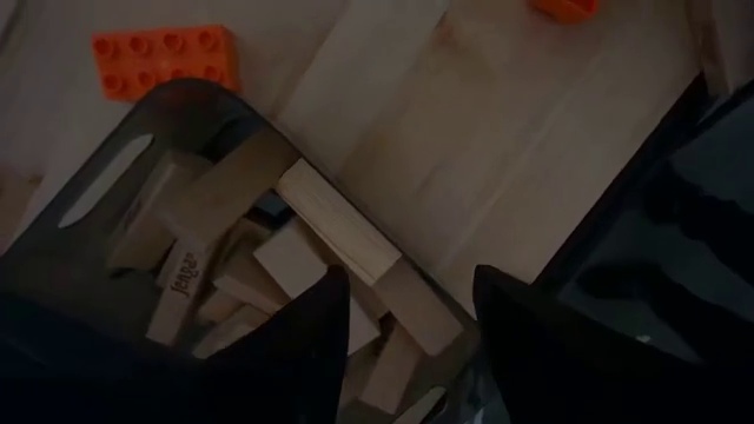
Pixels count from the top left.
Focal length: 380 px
Input: What's the depth of the small red-orange block at <145, 58> in this frame?
A. 0.089 m
B. 0.190 m
C. 0.041 m
D. 0.019 m
Output: B
Input: If you measured the wooden block at <333, 218> with a tape, what would you get along its longest side?
A. 0.069 m
B. 0.035 m
Output: A
Input: Does a 0.043 m opening suffice to grasp the wooden block at <333, 218> across its width?
A. No
B. Yes
Output: B
